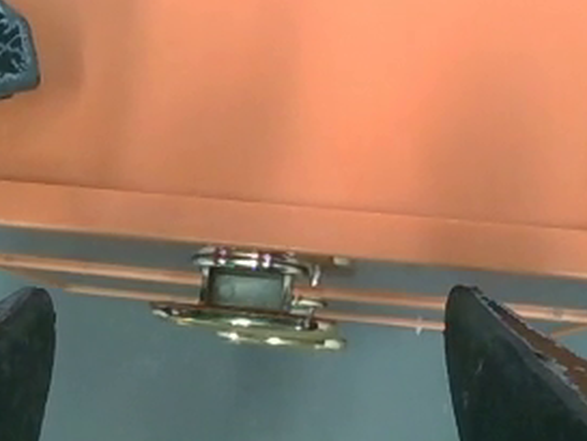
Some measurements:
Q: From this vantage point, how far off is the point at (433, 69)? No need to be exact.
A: 152 mm
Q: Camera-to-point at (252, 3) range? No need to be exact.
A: 157 mm
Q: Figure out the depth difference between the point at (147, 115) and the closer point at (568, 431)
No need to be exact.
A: 61 mm
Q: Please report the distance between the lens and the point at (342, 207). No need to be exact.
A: 147 mm
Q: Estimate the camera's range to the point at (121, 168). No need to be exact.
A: 152 mm
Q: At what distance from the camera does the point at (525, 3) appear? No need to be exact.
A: 153 mm
